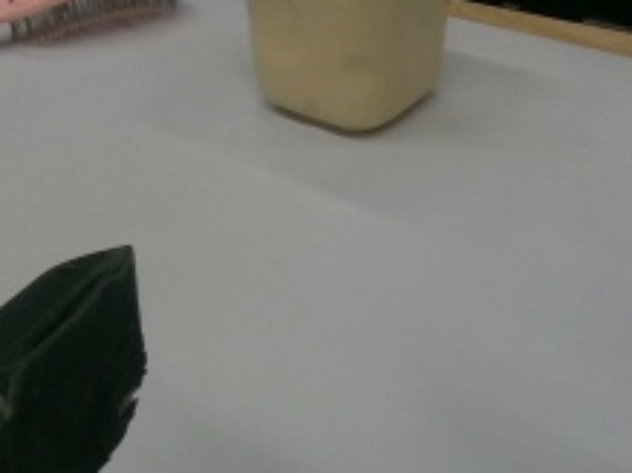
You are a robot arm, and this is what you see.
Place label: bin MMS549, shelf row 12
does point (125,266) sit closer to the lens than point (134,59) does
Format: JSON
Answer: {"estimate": true}
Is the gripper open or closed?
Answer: Can't tell from this view
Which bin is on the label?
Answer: The label says bin MMS549.
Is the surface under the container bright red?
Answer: No, the surface is a pale grey or white.
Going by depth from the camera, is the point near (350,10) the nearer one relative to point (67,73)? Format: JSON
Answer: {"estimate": true}
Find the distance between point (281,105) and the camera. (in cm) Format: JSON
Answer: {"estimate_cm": 33.5}
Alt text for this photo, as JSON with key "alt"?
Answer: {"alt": "A cream-coloured container and part of a pink bristled object on a pale surface, with a dark pointed shape at lower left"}
